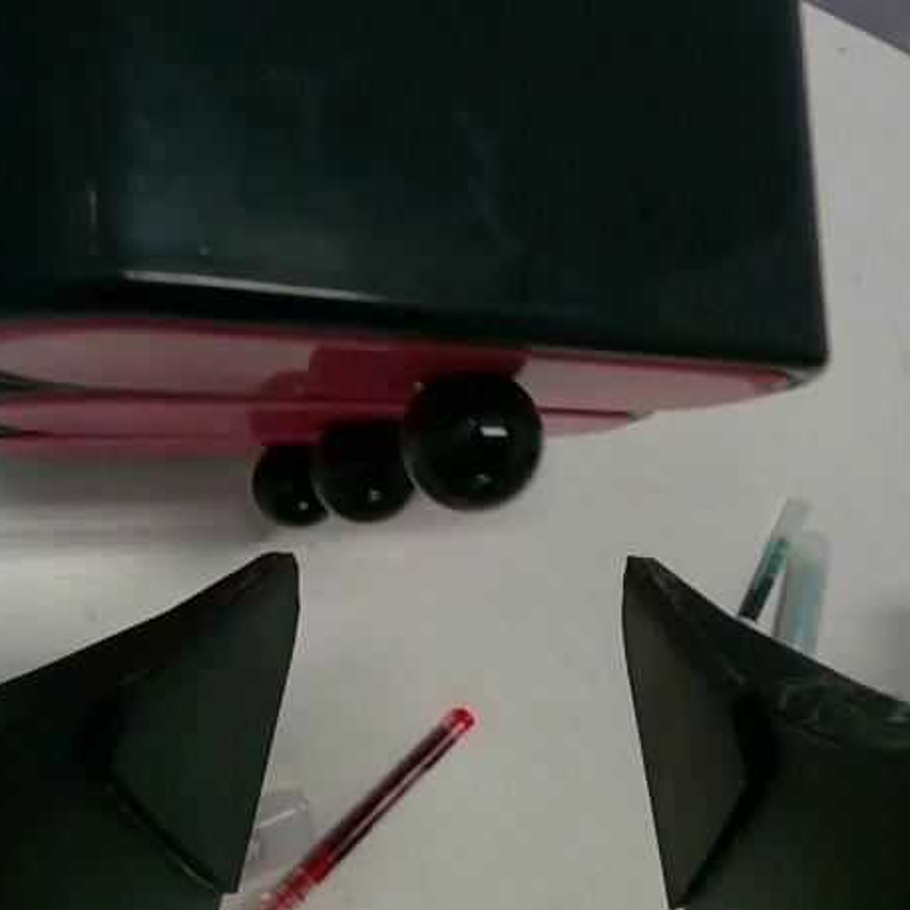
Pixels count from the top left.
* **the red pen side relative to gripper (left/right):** Left.
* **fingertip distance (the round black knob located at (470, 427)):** 0.029 meters.
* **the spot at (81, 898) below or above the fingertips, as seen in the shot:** Below.
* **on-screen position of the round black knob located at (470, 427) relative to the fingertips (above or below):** Above.
